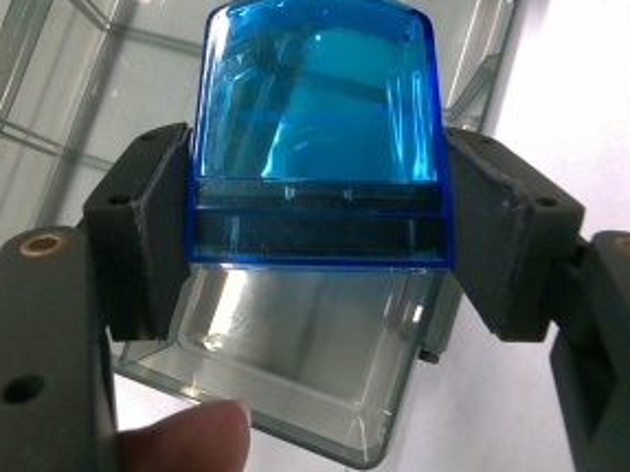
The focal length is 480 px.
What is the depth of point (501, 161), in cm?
9.0
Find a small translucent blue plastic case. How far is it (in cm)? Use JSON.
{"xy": [354, 126], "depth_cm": 10.2}
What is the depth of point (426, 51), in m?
0.103
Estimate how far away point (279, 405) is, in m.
0.149
